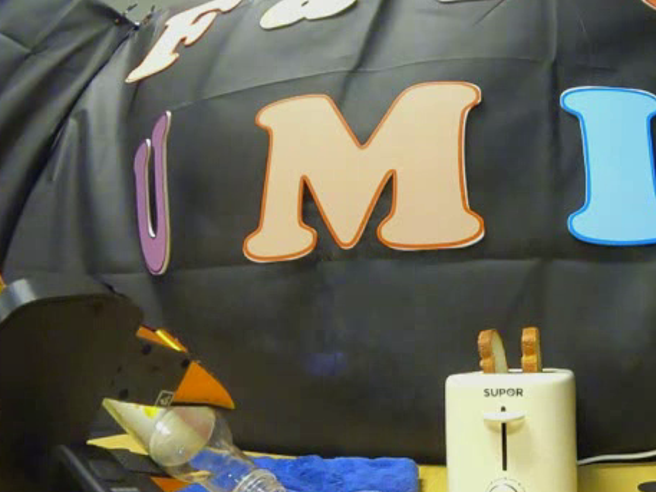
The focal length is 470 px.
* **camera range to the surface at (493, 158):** 65.8 centimeters.
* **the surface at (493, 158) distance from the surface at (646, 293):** 32.5 centimeters.
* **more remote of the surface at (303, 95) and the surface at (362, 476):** The surface at (303, 95).
